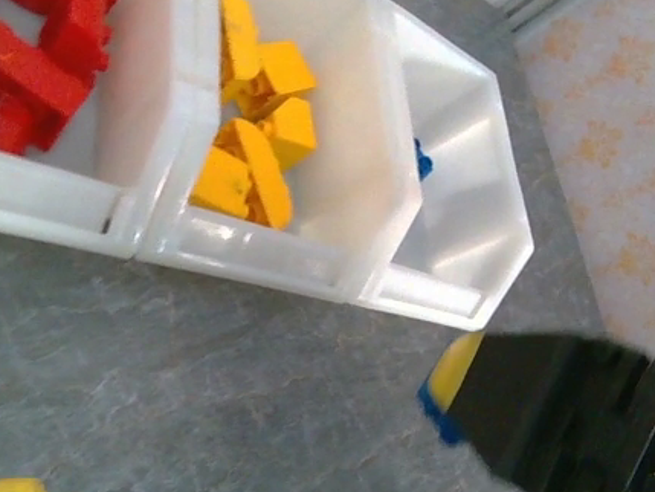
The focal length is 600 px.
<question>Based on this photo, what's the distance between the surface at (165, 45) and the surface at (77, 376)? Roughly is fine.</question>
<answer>It's about 0.14 m.</answer>
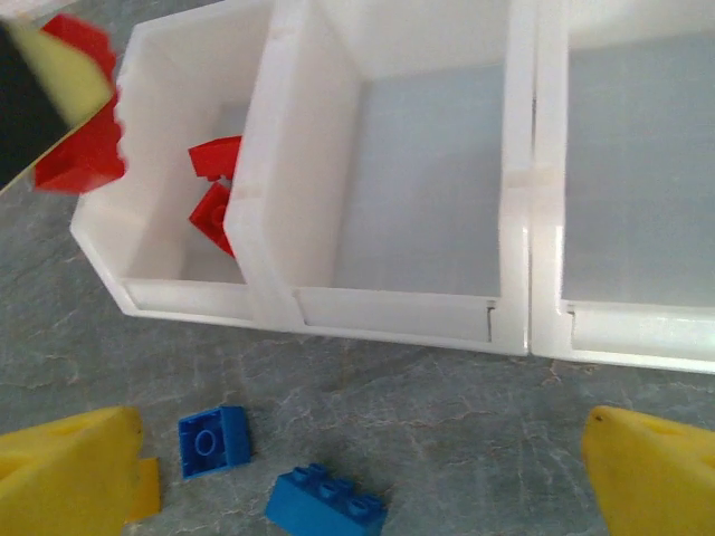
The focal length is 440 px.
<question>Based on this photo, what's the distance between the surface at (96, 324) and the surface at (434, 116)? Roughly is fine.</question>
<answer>It's about 0.29 m.</answer>
